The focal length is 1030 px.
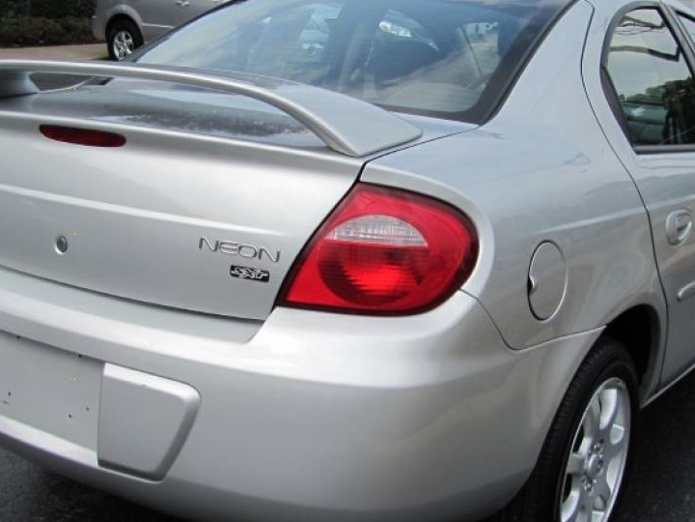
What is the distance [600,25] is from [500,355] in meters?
1.35

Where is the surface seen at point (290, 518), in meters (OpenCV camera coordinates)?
(-0.12, 0.55, 2.18)

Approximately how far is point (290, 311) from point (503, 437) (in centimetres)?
56

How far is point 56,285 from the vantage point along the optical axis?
2.47 metres

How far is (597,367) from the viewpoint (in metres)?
2.62

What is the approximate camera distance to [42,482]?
3.35m

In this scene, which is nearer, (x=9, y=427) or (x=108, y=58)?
(x=9, y=427)

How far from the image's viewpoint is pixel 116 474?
2.32 meters

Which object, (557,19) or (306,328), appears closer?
(306,328)

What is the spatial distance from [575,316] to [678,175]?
86cm

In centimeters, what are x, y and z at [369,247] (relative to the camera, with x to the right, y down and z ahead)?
(5, -3, 218)

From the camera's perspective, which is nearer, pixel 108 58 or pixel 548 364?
pixel 548 364

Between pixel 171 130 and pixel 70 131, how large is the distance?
30 cm

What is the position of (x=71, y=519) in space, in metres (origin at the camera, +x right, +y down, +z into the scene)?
(-0.84, 0.78, 3.12)

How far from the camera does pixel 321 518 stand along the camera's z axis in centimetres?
216

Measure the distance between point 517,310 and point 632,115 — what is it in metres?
1.10

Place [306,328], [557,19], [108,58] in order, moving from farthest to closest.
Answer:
[108,58]
[557,19]
[306,328]

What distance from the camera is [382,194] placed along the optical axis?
220 cm

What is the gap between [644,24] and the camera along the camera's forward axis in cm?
343

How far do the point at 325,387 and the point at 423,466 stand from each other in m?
0.28

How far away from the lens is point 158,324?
89.5 inches

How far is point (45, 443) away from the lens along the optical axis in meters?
2.41

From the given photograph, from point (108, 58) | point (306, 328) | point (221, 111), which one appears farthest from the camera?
point (108, 58)
